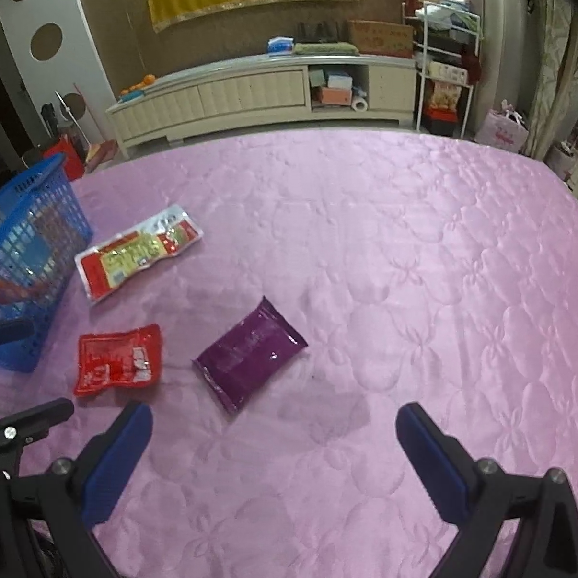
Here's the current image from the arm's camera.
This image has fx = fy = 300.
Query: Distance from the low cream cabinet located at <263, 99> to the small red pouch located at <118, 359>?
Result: I'd say 54.4 inches.
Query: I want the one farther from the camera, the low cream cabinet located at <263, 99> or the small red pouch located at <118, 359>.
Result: The low cream cabinet, by depth.
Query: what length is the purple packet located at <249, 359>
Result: It's about 2.9 inches long.
